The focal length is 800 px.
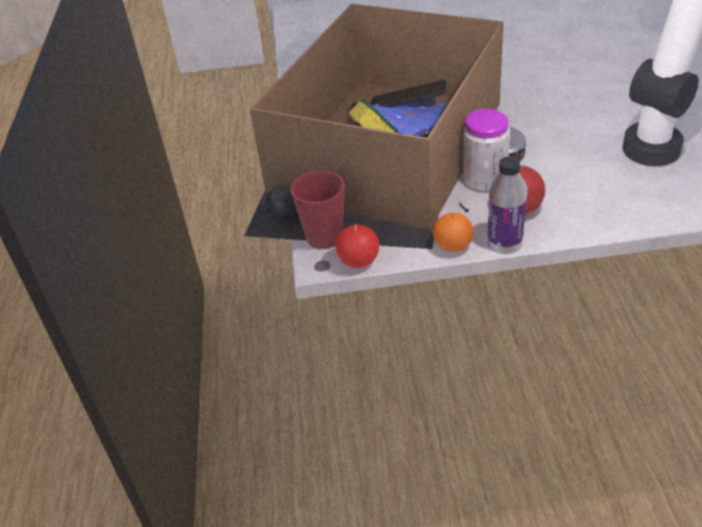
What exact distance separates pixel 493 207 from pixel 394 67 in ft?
1.718

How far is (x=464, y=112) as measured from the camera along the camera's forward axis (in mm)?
1311

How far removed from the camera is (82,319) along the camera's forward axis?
1.306m

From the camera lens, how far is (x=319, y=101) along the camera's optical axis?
1.486 meters

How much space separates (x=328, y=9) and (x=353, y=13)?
0.402 meters

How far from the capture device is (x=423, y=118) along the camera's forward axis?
1.436 metres

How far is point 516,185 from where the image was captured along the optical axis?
3.754 feet

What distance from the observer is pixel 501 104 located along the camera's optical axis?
1.541 meters

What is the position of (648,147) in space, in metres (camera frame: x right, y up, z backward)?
(0.502, 0.195, -1.335)

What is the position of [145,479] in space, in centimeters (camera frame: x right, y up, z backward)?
(-39.6, -41.7, -155.9)

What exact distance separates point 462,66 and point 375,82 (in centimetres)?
19.3

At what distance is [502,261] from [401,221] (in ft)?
0.588

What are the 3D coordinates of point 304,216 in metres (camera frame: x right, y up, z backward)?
(-0.070, 0.071, -1.219)

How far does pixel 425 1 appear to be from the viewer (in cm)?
191.0

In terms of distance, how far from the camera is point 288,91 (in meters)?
1.367

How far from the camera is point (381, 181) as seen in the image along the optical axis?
1.252m

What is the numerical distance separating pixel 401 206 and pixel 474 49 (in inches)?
15.85

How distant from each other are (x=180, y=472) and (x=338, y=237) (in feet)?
3.031
